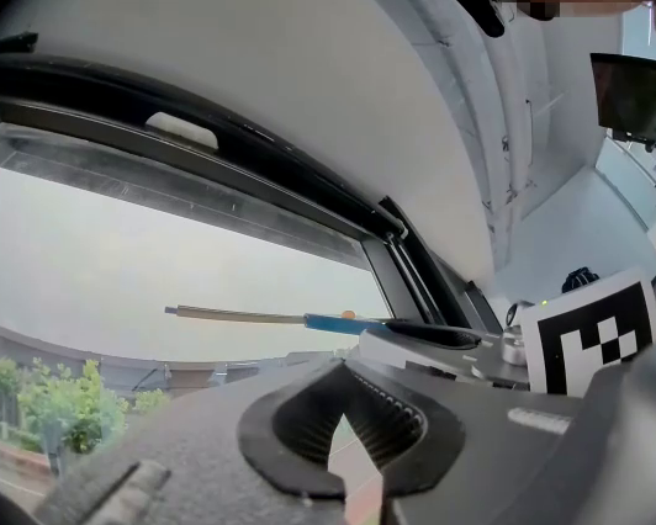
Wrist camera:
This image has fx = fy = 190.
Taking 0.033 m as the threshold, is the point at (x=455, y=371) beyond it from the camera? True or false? True
